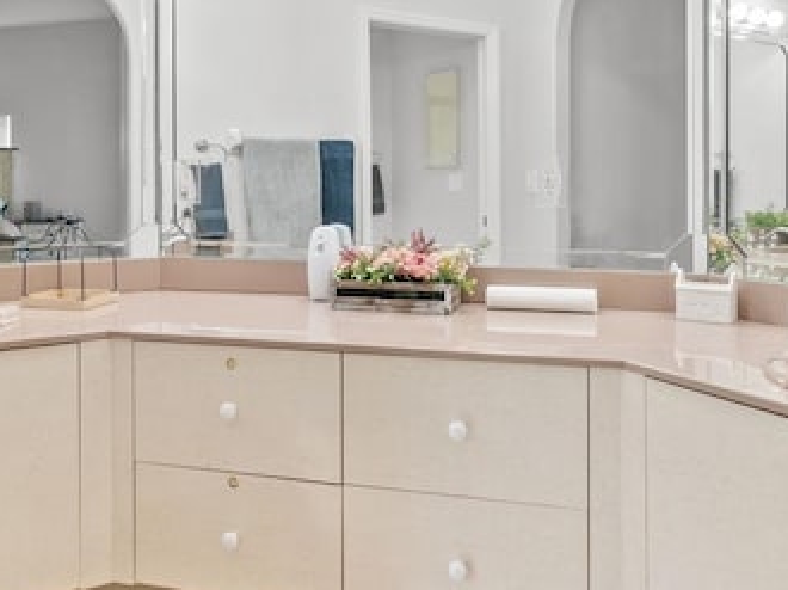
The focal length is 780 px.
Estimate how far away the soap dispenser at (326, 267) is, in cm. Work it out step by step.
Edges: (333, 223), (321, 301)
Physical size: about 21.9 cm
Size in pixels = sqrt((333 - 321)^2 + (301 - 223)^2) = 79 px
Depth = focal length * physical size / size in pixels = 780 * 21.9 / 79 = 216.2 cm
